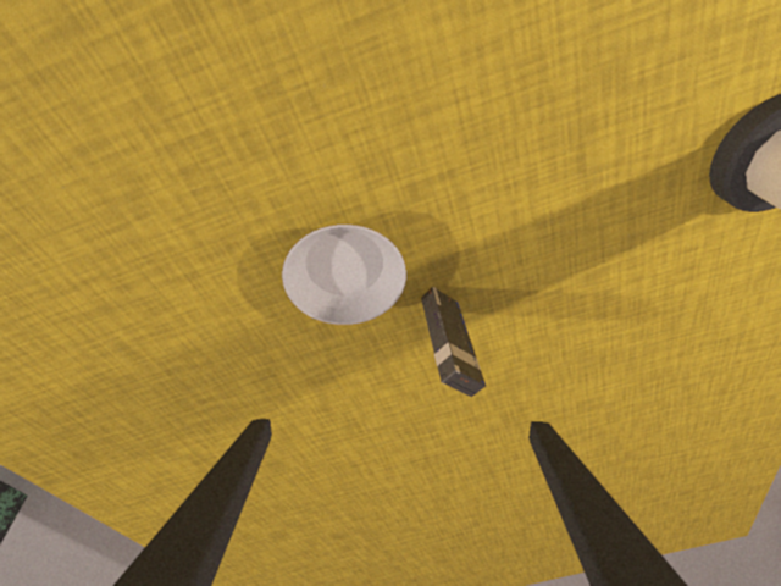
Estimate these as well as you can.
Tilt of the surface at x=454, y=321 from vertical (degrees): 0
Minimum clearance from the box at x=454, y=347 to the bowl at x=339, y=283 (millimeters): 32
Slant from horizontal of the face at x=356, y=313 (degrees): 57
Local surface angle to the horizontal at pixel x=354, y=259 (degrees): 0
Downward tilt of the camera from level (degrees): 51
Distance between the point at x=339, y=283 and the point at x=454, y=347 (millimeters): 111
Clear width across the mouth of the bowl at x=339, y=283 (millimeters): 93
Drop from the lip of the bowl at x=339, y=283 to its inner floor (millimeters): 20
